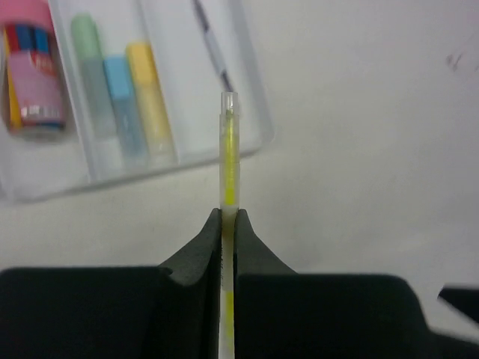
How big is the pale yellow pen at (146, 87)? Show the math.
Actual size ≈ 10.7 cm
Edges: (136, 42), (162, 153)
Size in the image = √((162 - 136)² + (153 - 42)²) = 114 px
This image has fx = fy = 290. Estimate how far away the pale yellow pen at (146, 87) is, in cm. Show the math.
Depth = focal length · actual size / size in the image = 290 · 10.7 / 114 = 27.2 cm
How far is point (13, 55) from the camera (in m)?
0.22
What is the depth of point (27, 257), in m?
0.25
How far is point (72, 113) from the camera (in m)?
0.27
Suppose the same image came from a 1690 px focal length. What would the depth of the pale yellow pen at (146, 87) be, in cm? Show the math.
Depth = focal length · actual size / size in the image = 1690 · 10.7 / 114 = 158.6 cm
